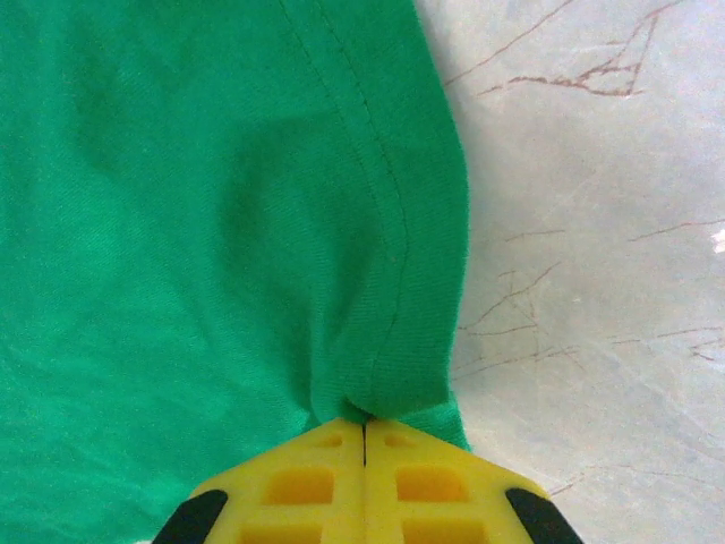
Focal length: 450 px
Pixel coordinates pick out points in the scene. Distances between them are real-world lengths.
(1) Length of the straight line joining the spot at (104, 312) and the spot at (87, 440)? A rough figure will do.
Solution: 64mm.
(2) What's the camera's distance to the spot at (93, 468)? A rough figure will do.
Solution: 161mm.
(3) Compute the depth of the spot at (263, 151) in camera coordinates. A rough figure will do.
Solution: 86mm.
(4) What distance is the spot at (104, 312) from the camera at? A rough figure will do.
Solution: 120mm.
